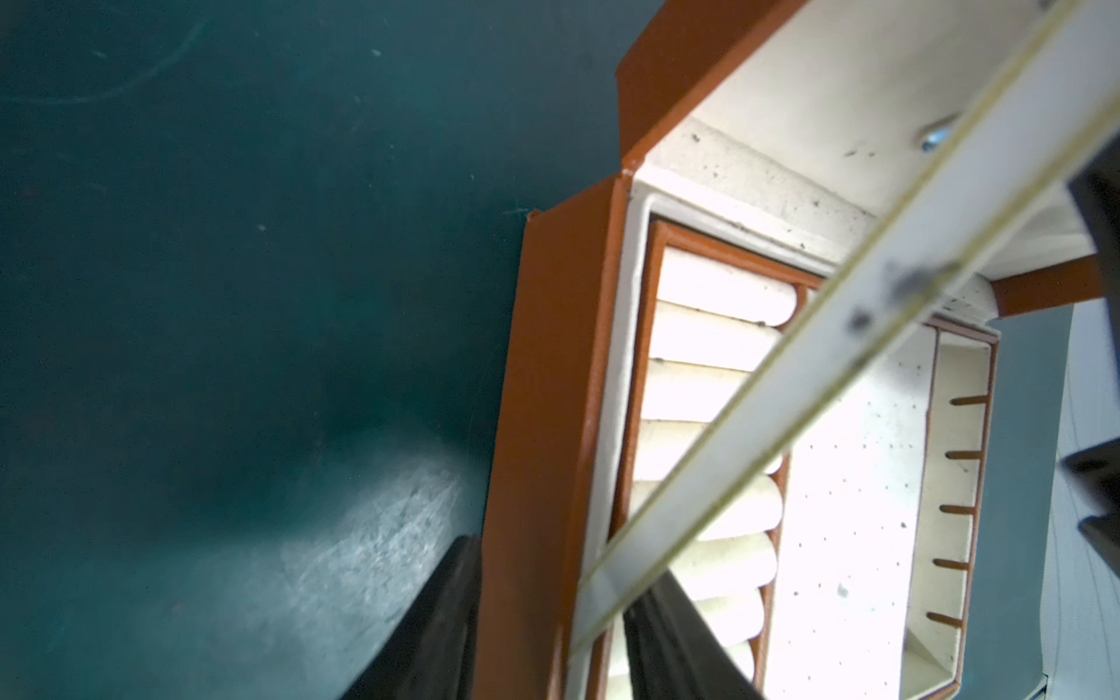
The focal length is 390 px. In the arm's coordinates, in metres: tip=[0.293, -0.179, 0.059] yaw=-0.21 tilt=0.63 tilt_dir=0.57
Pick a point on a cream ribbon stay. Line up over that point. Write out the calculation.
Cream ribbon stay: at (787, 388)
Where the gripper would land: (553, 560)
Gap right in the image ≈ 0.011 m
Gap up in the image ≈ 0.045 m
Image right, in the arm's axes = (cos(yaw), sin(yaw)) = (cos(-0.21), sin(-0.21)) = (0.978, -0.208)
Image up, in the arm's axes = (-sin(yaw), cos(yaw)) = (0.208, 0.978)
Move = gap right × image right + gap up × image up = 0.011 × (0.978, -0.208) + 0.045 × (0.208, 0.978) = (0.020, 0.042) m
Goal = tip + move = (0.293, -0.179) + (0.020, 0.042) = (0.313, -0.137) m
Distance to move = √(0.020² + 0.042²) = 0.047 m
Lined up already (within 0.02 m)? 0.047 ≥ 0.02, so no
